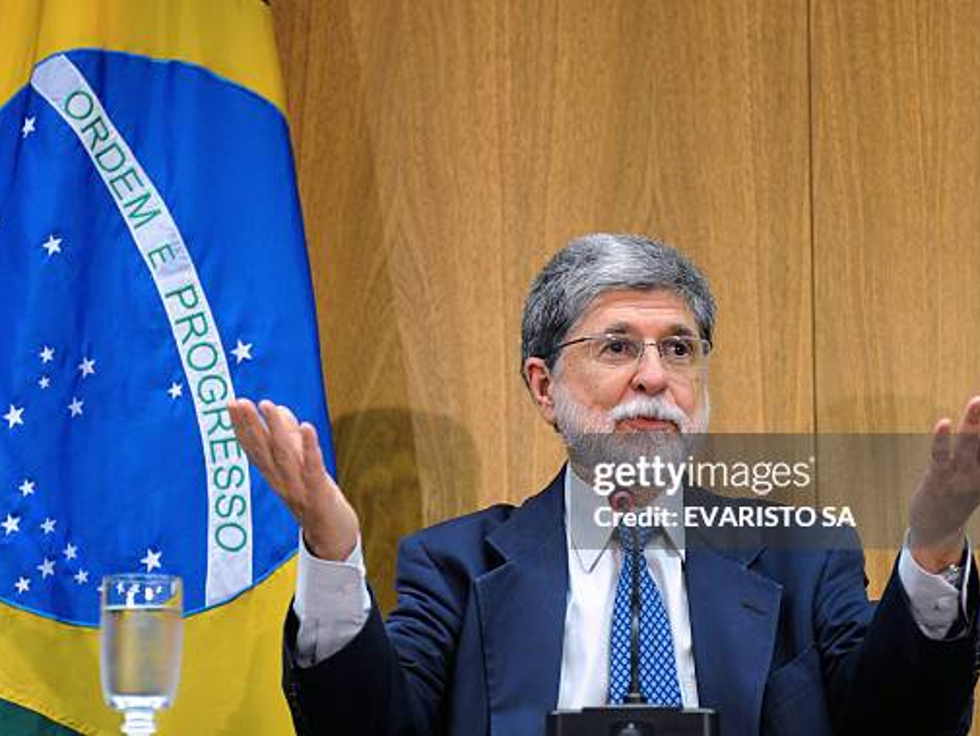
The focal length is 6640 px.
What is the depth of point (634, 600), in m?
5.919
